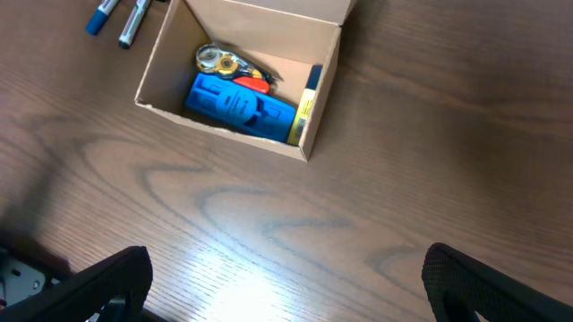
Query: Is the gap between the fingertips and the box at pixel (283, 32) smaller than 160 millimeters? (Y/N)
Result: N.
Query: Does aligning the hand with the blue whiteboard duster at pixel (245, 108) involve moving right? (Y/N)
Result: N.
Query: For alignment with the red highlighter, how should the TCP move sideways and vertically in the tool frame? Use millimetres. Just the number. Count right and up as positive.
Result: (-37, +3)
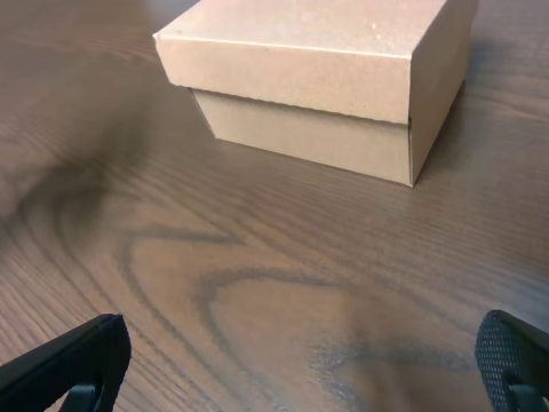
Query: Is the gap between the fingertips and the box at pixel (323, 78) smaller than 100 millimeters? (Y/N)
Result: N.
